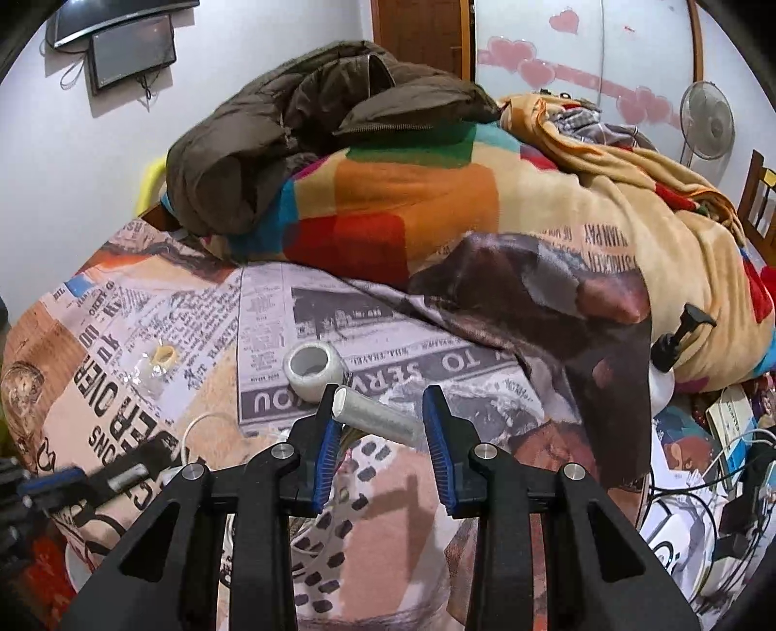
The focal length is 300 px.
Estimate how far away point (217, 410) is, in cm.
19.3
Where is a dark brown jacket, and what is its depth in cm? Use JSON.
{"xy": [308, 108], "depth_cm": 33.3}
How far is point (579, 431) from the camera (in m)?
0.21
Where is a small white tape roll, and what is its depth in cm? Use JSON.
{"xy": [311, 364], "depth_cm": 19.4}
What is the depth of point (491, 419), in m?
0.18
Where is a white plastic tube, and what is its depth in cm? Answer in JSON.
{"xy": [351, 408], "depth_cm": 9.9}
